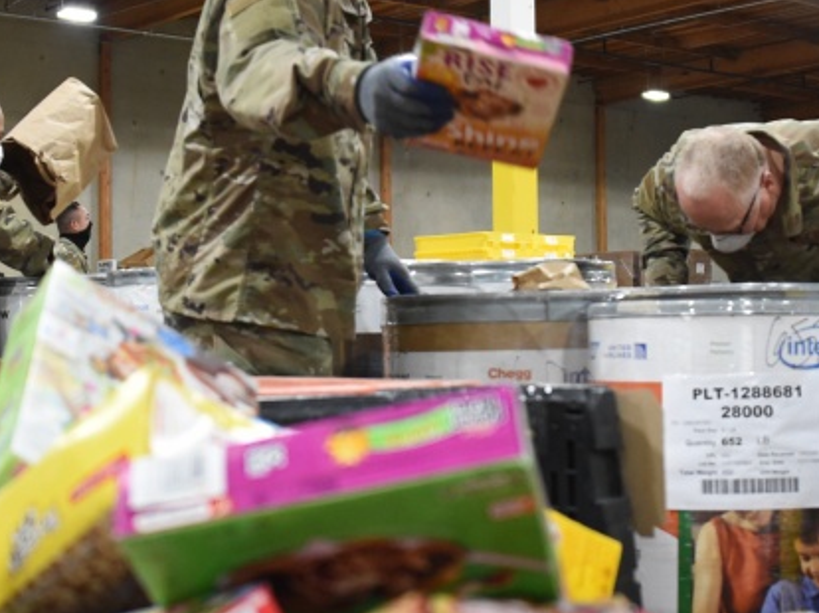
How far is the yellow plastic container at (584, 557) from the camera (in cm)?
130.1
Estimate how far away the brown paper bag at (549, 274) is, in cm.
290.4
